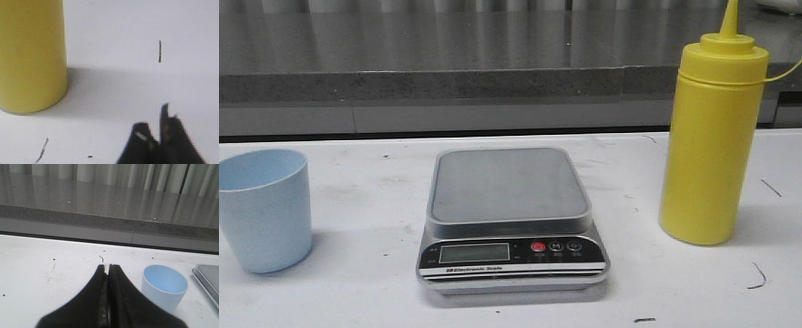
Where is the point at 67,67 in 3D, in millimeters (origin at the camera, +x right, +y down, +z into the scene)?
(-38, -14, 376)

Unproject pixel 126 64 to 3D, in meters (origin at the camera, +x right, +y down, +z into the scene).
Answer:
(0.016, -0.017, 0.381)

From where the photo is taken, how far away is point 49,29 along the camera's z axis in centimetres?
29.0

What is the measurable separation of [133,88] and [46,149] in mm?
94

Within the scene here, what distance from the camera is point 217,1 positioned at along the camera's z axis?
0.478 metres

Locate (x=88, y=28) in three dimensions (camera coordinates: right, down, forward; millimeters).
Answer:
(-23, -58, 428)

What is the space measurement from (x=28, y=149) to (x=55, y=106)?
0.148ft

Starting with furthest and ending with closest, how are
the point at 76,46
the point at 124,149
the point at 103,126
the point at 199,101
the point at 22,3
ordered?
1. the point at 76,46
2. the point at 199,101
3. the point at 103,126
4. the point at 22,3
5. the point at 124,149

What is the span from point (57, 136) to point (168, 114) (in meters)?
0.087

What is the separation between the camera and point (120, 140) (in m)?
0.309

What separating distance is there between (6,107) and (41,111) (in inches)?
1.04

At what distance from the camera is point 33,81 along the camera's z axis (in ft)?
1.014

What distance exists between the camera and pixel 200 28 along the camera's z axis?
42.9 cm

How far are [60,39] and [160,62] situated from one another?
0.114 metres

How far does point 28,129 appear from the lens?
0.317 meters

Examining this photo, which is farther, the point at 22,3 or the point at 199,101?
the point at 199,101

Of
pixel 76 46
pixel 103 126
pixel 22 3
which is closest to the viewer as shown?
pixel 22 3

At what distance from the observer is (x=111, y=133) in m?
0.313

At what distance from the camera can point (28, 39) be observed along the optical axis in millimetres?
284

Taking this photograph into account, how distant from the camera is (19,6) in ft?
0.870

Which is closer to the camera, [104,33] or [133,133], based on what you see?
[133,133]

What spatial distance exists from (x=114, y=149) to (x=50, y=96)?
68 millimetres
